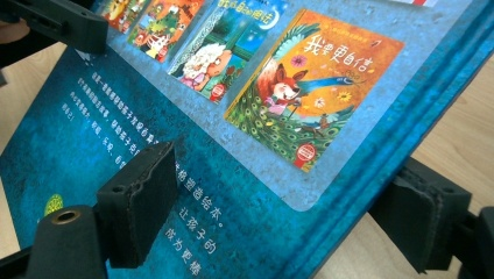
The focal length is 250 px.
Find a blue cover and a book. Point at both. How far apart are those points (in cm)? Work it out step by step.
Blue cover: at (265, 216), depth ≈ 7.5 cm
Book: at (326, 62), depth ≈ 7.6 cm
Gap across the image ≈ 5.0 cm
Depth gap = 7.6 - 7.5 = 0.1 cm
Distance = √(gap across the image² + depth gap²) = √(5.0² + 0.1²) = 5.0 cm
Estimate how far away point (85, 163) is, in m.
0.131
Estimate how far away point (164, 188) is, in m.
0.080
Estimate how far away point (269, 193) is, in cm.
7.6
